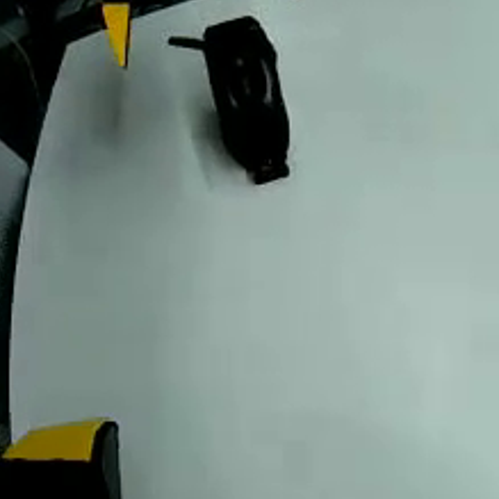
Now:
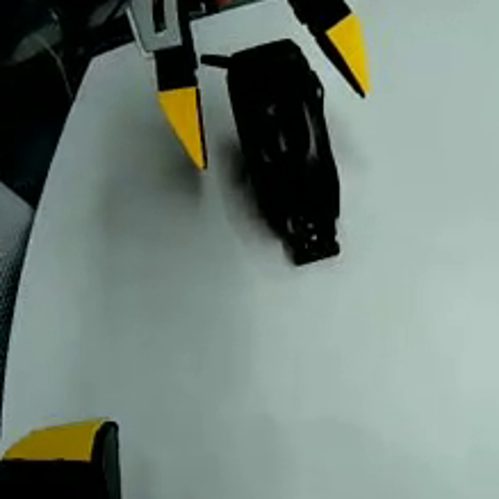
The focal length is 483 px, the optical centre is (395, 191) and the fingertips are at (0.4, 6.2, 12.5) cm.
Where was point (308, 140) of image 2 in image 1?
[266, 87]
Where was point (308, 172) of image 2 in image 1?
[266, 112]
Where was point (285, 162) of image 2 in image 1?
[249, 105]
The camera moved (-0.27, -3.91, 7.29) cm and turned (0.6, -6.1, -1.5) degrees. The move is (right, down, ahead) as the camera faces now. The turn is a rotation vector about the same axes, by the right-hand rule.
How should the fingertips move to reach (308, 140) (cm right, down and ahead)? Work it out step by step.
Same point in image 1: (266, 87)
Lens distortion: small
Corrected for the turn = (266, 87) rotated by (-0.6, 6.1, 1.5) degrees = (323, 92)
Parallax in y = 92 - 140 = -48 px
Pixels from centre = 92 - 191 = -99 px
Depth = (focal length × move down - pixels from centre × move ahead) / parallax = (483 × (-3.91) - (-99) × 7.29) / (-48) = (-1888.53 - (-721.71)) / (-48) = -1166.82 / (-48) = 24.3 cm
Right of the camera = (x - centre x) × depth / focal length = (308 - 395) × 24.3 / 483 = -4.4 cm
Down from the camera = (y - centre y) × depth / focal length = (140 - 191) × 24.3 / 483 = -2.6 cm
From the fingertips = (right, down, depth) - fingertips = (-4.4, -2.6, 24.3) - (0.4, 6.2, 12.5) = (-4.8, -8.8, 11.8) cm
Between the fingers? no
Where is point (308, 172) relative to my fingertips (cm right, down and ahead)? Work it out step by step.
Same point in image 1: (266, 112)
Lens distortion: small
Corrected for the turn = (266, 112) rotated by (-0.6, 6.1, 1.5) degrees = (322, 116)
Parallax in y = 116 - 172 = -56 px
Pixels from centre = 116 - 191 = -75 px
Depth = (focal length × move down - pixels from centre × move ahead) / parallax = (483 × (-3.91) - (-75) × 7.29) / (-56) = (-1888.53 - (-546.75)) / (-56) = -1341.78 / (-56) = 24.0 cm
Right of the camera = (x - centre x) × depth / focal length = (308 - 395) × 24.0 / 483 = -4.3 cm
Down from the camera = (y - centre y) × depth / focal length = (172 - 191) × 24.0 / 483 = -0.9 cm
From the fingertips = (right, down, depth) - fingertips = (-4.3, -0.9, 24.0) - (0.4, 6.2, 12.5) = (-4.7, -7.1, 11.5) cm
Between the fingers? no
